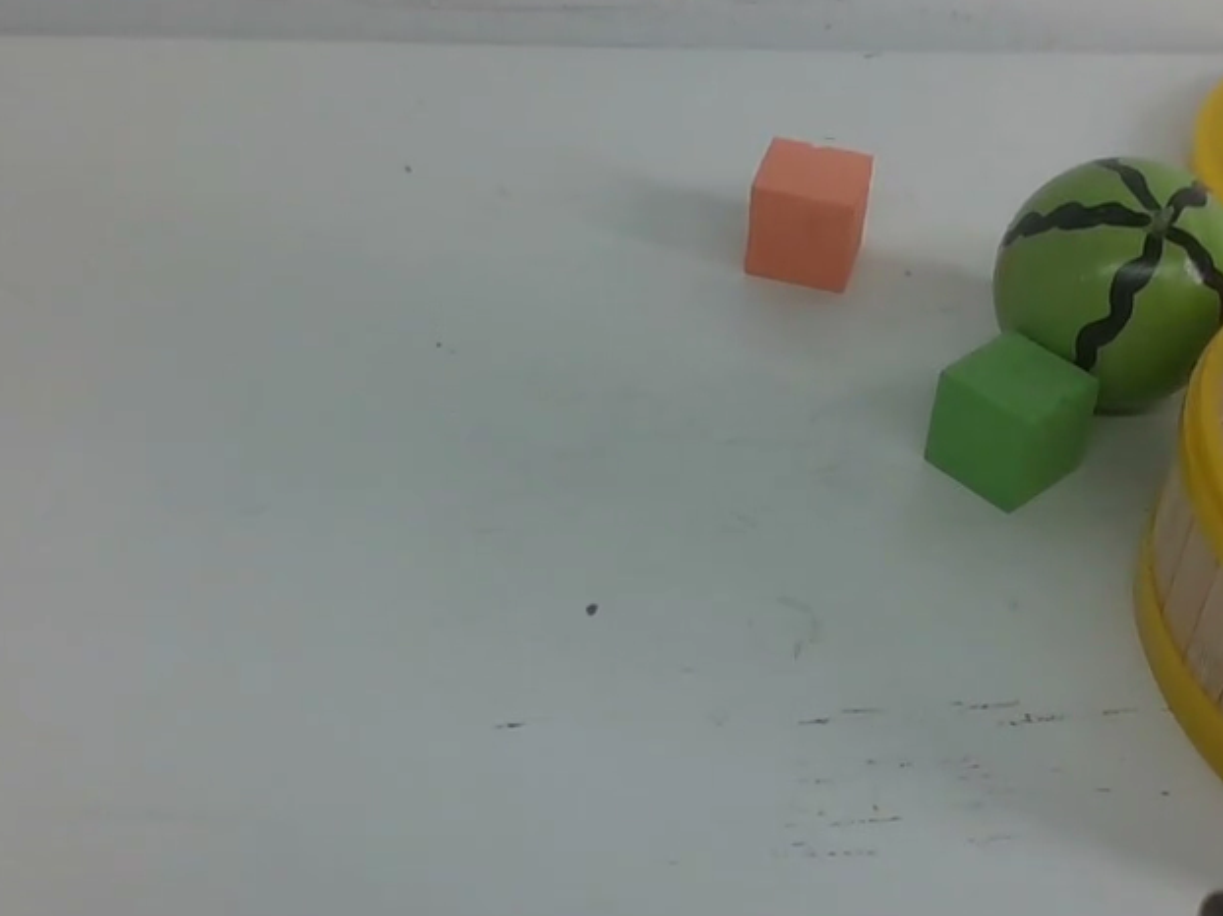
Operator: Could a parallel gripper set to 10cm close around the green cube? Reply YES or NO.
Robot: YES
